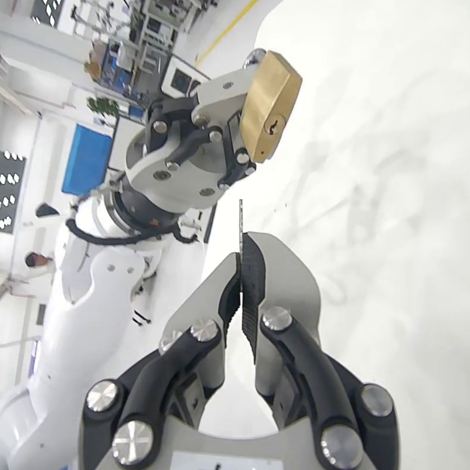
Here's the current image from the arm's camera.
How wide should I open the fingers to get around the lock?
About 0.029 m.
